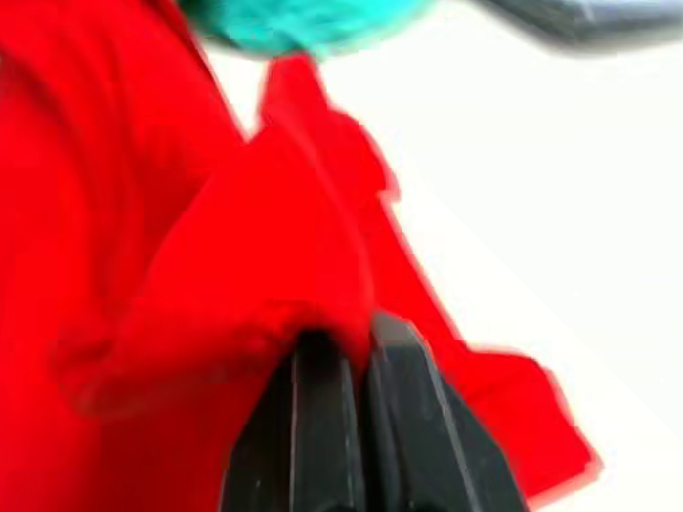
measured depth of the spot at pixel x=23, y=210 (centimetres):
22.1
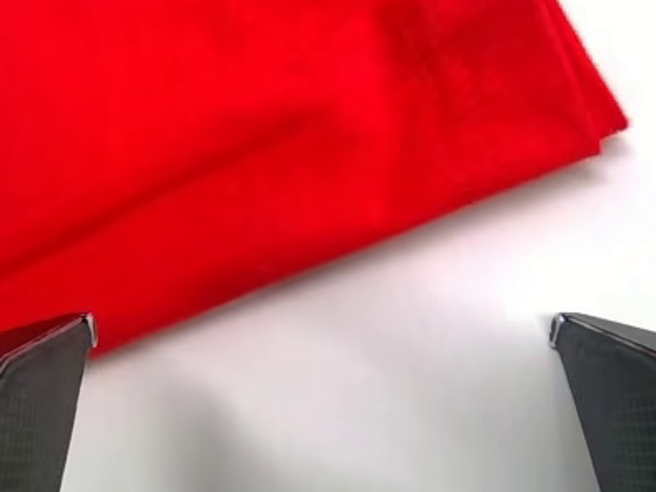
measured depth of the spot at pixel x=373, y=436 (centimetres):
11.0
